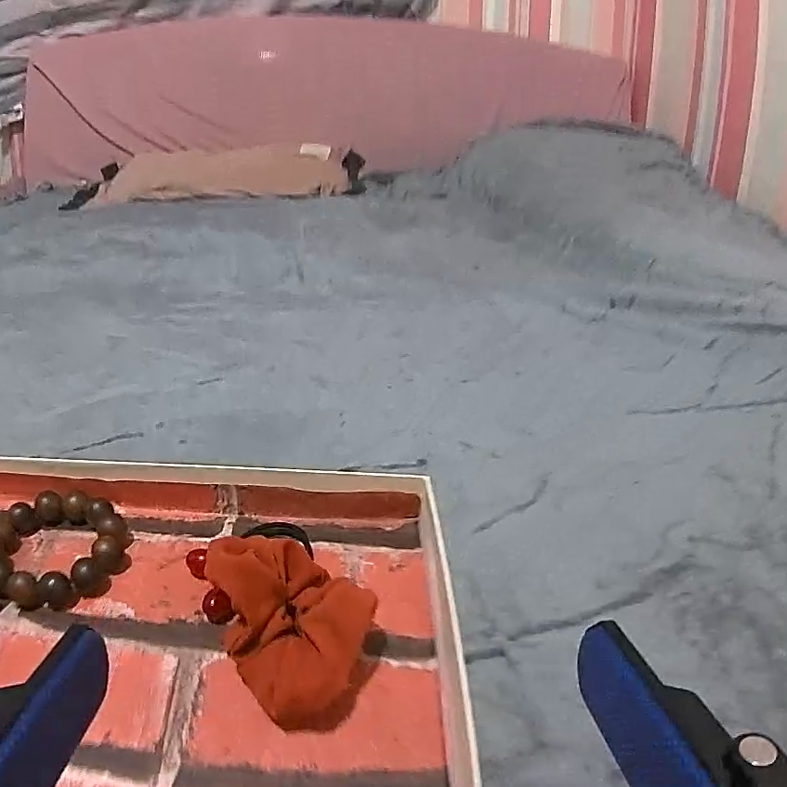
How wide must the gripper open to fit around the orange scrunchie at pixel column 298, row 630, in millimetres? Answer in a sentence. Edge to edge, the orange scrunchie at pixel column 298, row 630 spans 73 mm.
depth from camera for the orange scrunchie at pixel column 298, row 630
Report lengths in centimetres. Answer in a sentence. The distance between the lens and the orange scrunchie at pixel column 298, row 630 is 23.7 cm.
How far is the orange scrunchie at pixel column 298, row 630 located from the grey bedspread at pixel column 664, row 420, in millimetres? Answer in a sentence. The orange scrunchie at pixel column 298, row 630 and the grey bedspread at pixel column 664, row 420 are 378 mm apart.
